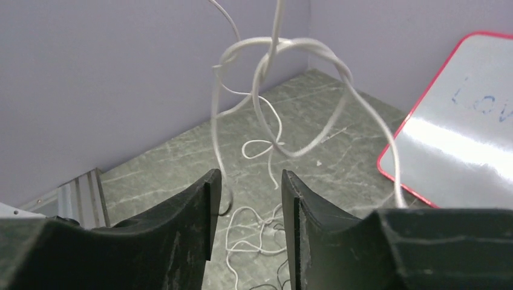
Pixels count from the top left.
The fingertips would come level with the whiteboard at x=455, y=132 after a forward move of 21.8 cm.
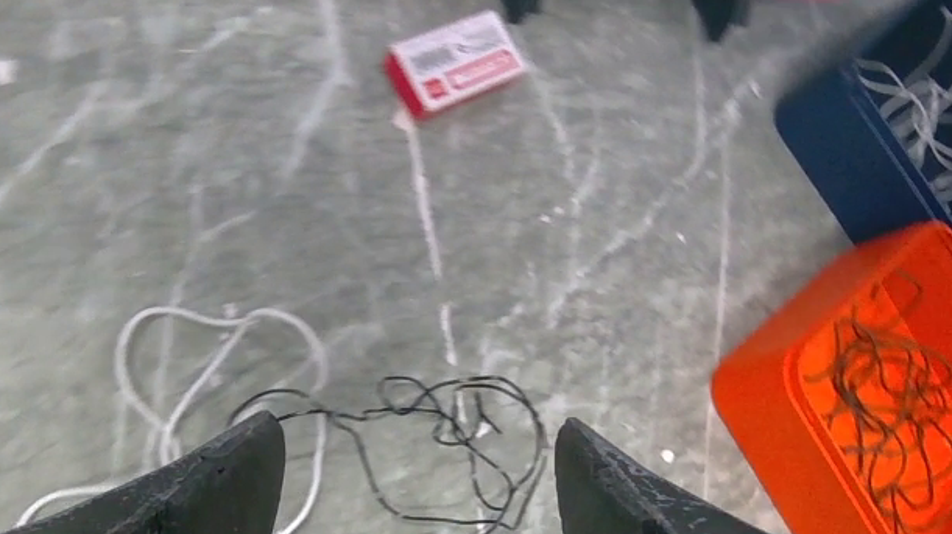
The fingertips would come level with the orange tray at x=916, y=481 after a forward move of 12.7 cm.
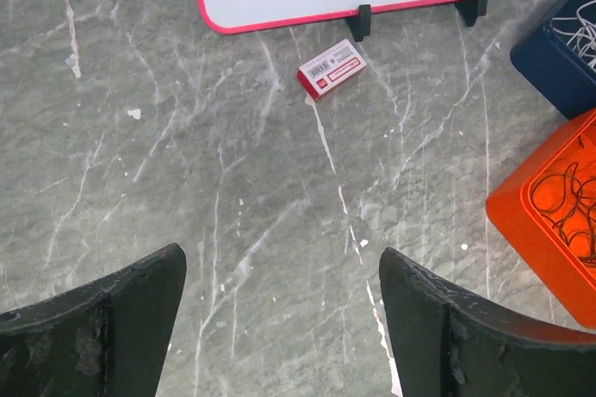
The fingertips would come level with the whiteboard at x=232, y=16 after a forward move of 30.8 cm.
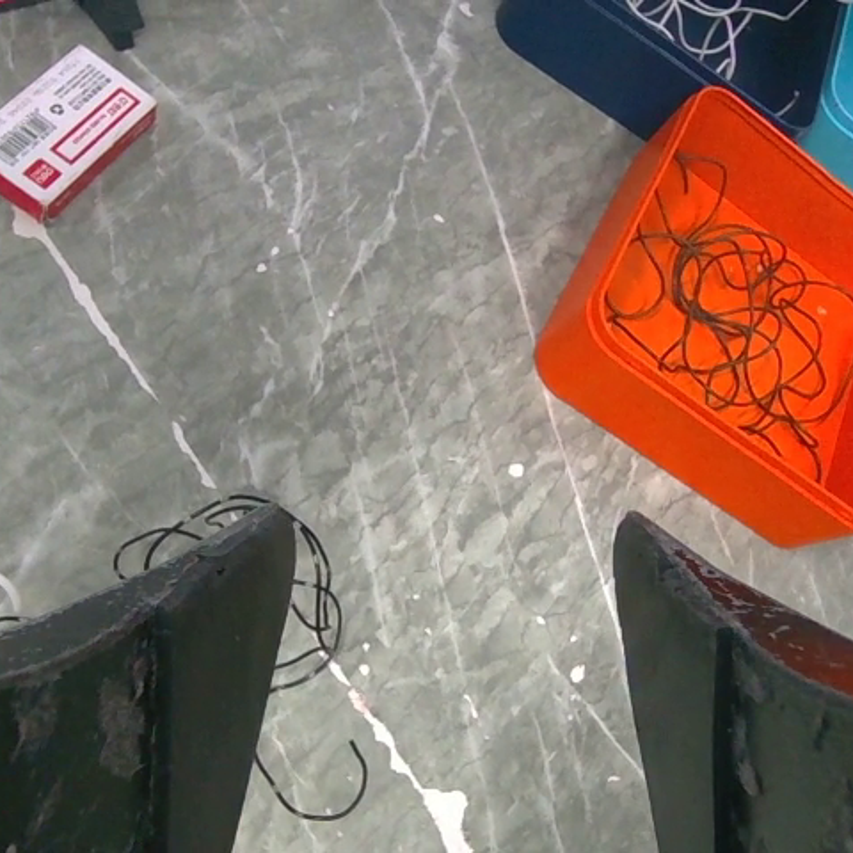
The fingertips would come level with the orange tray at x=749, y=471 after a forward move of 13.1 cm.
